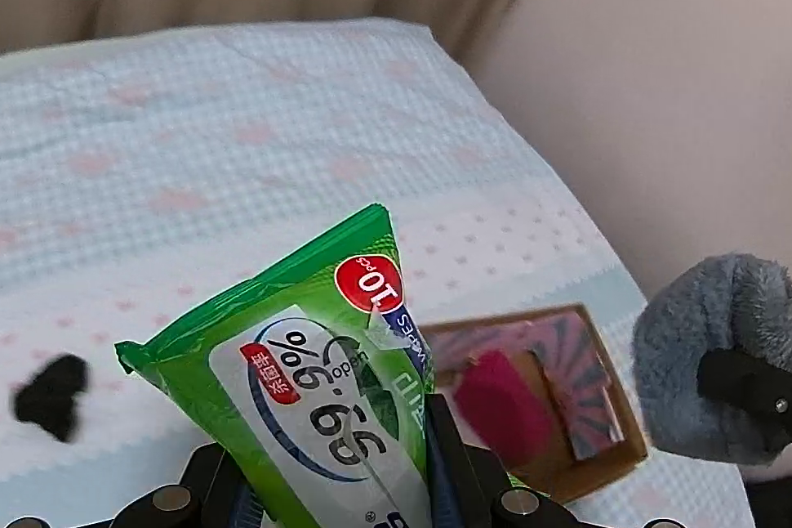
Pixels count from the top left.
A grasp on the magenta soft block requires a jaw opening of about 6.7 cm.
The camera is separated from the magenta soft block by 44.0 cm.
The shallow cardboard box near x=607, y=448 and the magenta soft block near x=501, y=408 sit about 12.8 cm from each other.
